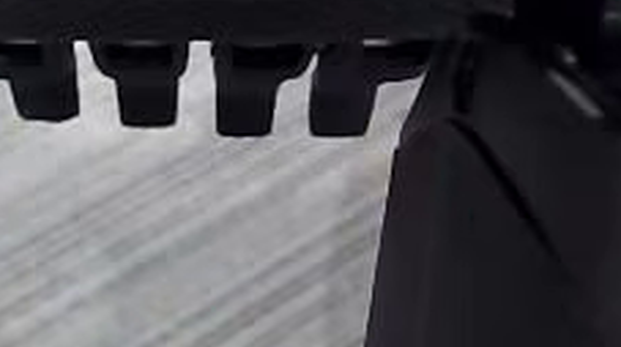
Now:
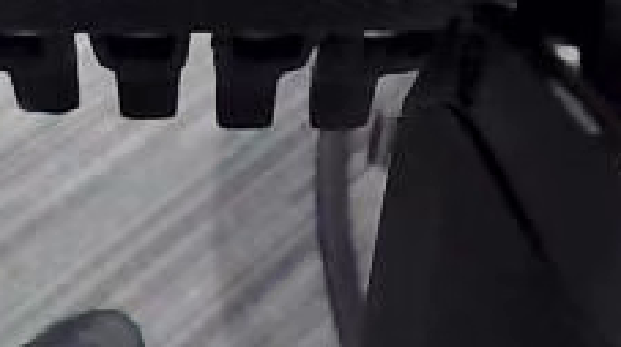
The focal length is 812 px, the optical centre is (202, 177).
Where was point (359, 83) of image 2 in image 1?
on the gripper
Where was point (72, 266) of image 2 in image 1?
[178, 314]
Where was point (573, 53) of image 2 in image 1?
on the gripper
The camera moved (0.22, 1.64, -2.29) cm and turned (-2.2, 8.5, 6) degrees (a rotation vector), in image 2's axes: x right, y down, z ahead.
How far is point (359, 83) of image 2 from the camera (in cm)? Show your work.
Match in image 1: it moves with the camera, so can't triangulate
Depth by eye ≈ 12.9 cm
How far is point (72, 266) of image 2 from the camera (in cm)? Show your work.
Match in image 1: (178, 314)
Lens distortion: small
With the camera's turn undone = (178, 314) rotated by (2.2, -8.5, -6) degrees = (70, 292)
Shift in y = 292 − 266 = 26 px
Pixels from centre = 292 − 177 = 115 px
Depth = (focal length × move down − pixels from centre × move ahead) / shift = (812 × 1.64 − 115 × (-2.29)) / 26 = (1331.68 − (-263.35)) / 26 = 1595.03 / 26 = 61.3 cm
